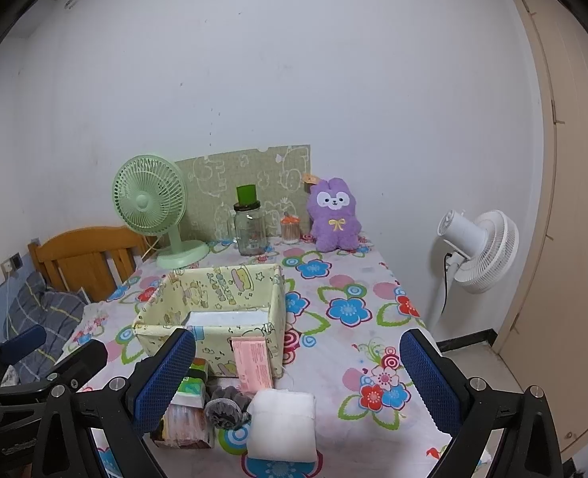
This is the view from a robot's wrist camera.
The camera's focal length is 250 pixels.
the table seen at (379, 307) distance to camera (millimeters) = 420
the pink pack seen at (254, 364) depth (from camera) (millimeters) = 254
more distant of point (295, 249) / the white folded cloth seen at (282, 424) = point (295, 249)
point (482, 391) depth (from camera) (millimeters) = 51
lens-to-point (131, 173) distance (millimeters) = 497
